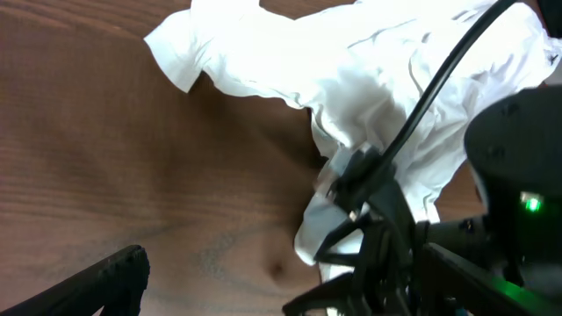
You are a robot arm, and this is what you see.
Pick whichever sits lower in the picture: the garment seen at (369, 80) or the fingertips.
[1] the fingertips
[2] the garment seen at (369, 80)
1
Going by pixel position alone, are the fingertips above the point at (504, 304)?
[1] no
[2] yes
2
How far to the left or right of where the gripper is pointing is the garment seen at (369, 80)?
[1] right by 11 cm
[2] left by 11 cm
1
